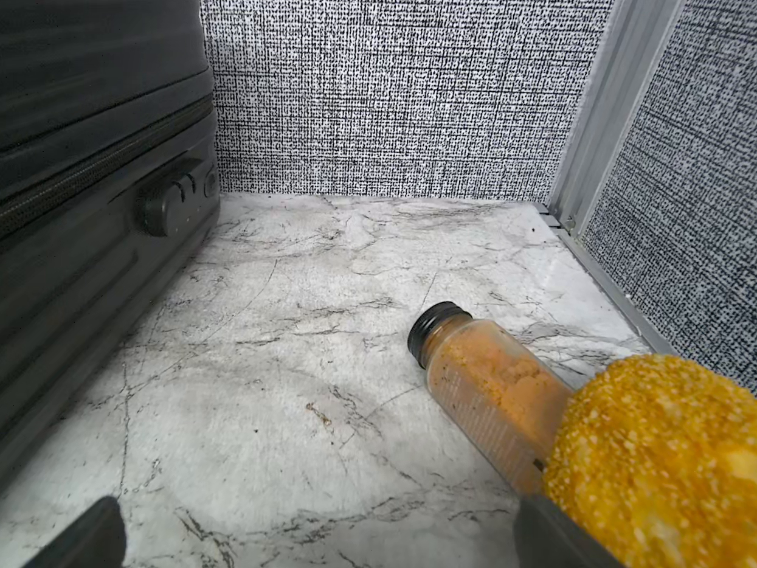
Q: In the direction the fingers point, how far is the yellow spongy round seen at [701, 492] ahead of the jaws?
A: 20 millimeters
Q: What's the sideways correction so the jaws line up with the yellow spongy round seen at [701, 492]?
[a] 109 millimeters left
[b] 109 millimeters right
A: b
